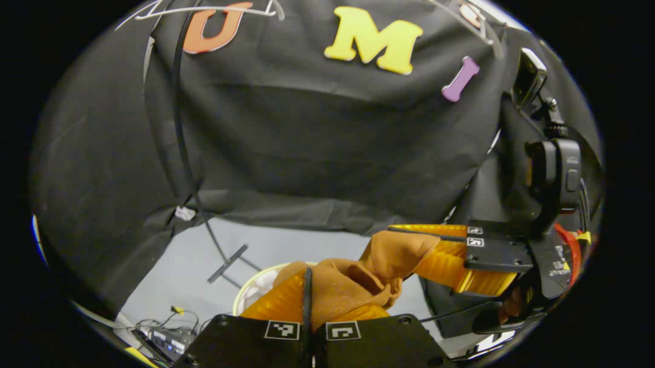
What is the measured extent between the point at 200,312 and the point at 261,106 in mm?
1070

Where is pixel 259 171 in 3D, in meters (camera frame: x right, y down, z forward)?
(-0.327, -0.072, 0.878)

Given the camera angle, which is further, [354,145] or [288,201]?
[288,201]

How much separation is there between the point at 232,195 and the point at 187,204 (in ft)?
1.113

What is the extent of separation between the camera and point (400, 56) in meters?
0.511

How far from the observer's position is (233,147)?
77.8 centimetres

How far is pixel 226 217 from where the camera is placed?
3.340 feet

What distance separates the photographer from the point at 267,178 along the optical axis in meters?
0.910

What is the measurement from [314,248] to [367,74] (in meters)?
0.961

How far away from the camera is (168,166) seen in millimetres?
753

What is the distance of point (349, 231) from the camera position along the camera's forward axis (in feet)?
3.612

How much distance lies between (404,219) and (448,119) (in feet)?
2.074

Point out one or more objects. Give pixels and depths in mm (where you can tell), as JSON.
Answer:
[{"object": "grey floor", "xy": [186, 268], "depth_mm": 709}, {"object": "brown garment", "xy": [355, 283]}]

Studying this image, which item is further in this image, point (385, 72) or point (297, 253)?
point (297, 253)

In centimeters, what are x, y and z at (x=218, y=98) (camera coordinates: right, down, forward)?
(-43.4, -39.7, 61.2)

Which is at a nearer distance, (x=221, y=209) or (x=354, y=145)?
(x=354, y=145)

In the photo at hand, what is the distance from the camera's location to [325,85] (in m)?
0.615

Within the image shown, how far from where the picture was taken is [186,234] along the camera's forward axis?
879 mm
